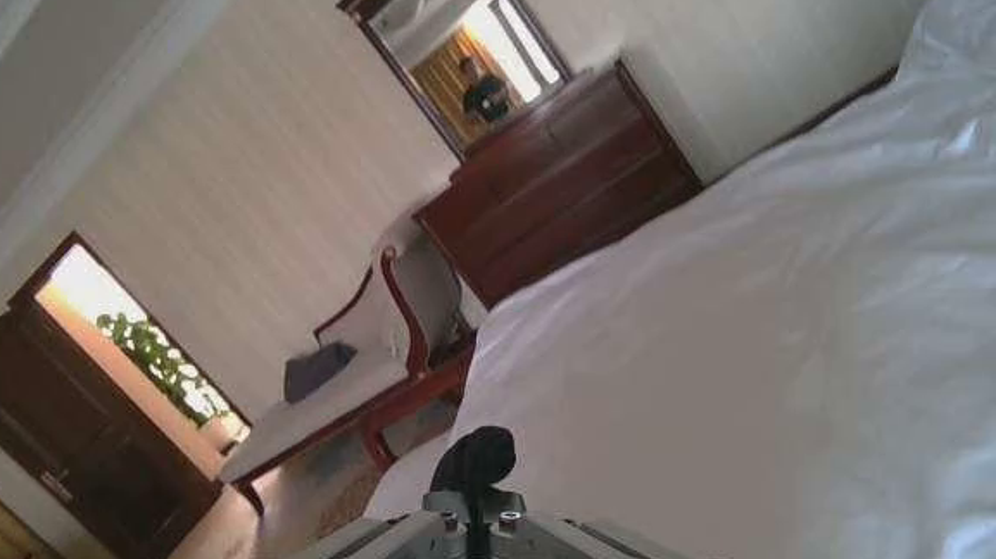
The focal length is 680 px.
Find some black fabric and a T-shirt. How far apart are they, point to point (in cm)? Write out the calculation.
Black fabric: pixel (308, 373), depth: about 396.2 cm
T-shirt: pixel (480, 100), depth: about 335.7 cm
Offset in the image plane: about 169.0 cm
Depth offset = 396.2 - 335.7 = 60.5 cm
Total distance = sqrt(offset in the image plane^2 + depth offset^2) = sqrt(169.0^2 + 60.5^2) = 179.5 cm
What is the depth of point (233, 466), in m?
3.969
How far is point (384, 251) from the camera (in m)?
3.062
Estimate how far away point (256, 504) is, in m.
4.074
